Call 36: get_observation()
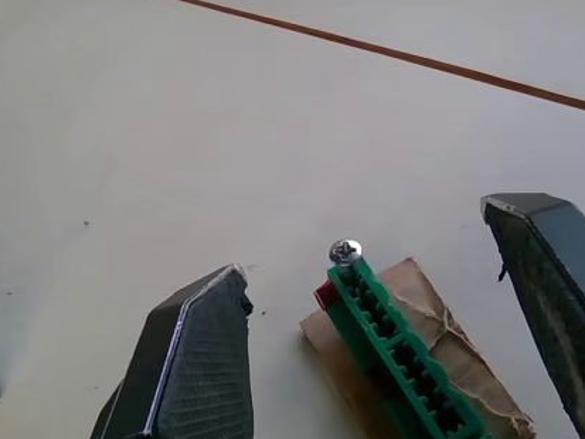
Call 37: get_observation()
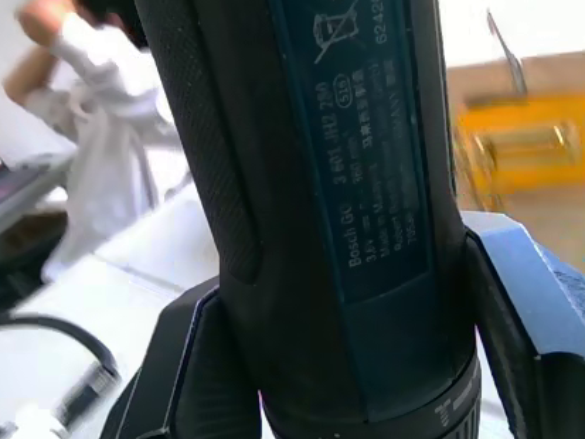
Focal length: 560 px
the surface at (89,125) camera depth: 109.3 cm
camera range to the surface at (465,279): 7.8 cm
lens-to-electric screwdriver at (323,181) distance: 6.2 cm
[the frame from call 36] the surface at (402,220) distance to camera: 12.2 cm
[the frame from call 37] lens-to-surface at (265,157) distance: 6.1 cm
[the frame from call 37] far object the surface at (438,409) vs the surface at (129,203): the surface at (129,203)
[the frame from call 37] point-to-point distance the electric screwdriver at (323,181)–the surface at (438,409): 4.1 cm
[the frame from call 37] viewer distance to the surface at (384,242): 6.7 cm
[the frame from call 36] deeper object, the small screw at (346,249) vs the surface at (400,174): the surface at (400,174)
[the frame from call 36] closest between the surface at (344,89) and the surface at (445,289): the surface at (445,289)
